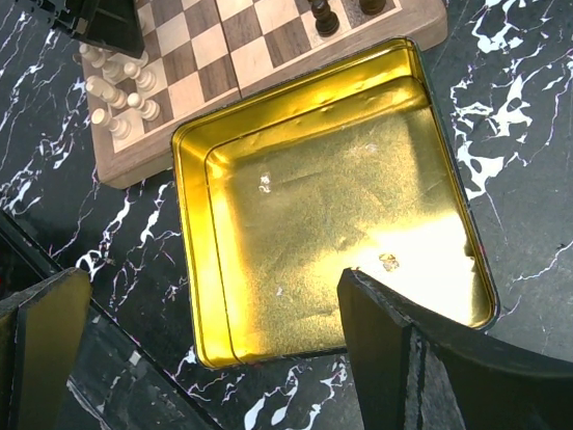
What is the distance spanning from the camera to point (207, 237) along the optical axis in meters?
0.32

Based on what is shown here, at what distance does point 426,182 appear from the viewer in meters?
0.30

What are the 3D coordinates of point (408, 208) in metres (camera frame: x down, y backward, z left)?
(-0.004, -0.298, -0.077)

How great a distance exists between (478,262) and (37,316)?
0.24 metres

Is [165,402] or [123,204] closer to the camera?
[165,402]

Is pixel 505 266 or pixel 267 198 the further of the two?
pixel 267 198

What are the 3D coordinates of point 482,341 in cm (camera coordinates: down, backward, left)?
(2.4, -9.1, -3.7)

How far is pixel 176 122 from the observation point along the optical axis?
351 millimetres

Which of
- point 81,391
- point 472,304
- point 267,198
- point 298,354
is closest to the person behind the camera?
point 298,354

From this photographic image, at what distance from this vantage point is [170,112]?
1.165 ft

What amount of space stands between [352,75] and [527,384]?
0.852ft

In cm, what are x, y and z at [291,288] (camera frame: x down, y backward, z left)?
(5.1, -31.4, -0.2)

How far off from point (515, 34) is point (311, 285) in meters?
0.20

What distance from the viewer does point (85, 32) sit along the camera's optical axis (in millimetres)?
284

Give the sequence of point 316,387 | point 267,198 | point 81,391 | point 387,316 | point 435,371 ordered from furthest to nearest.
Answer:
point 81,391 → point 267,198 → point 316,387 → point 387,316 → point 435,371

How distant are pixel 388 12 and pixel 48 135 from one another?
342 mm

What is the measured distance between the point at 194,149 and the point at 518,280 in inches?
8.90

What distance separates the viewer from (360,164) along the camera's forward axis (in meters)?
0.32

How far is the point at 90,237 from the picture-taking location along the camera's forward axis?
15.42 inches

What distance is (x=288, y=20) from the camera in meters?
0.33

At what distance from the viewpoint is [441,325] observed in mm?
98

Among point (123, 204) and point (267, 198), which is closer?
point (267, 198)

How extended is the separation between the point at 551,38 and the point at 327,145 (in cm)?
14.7
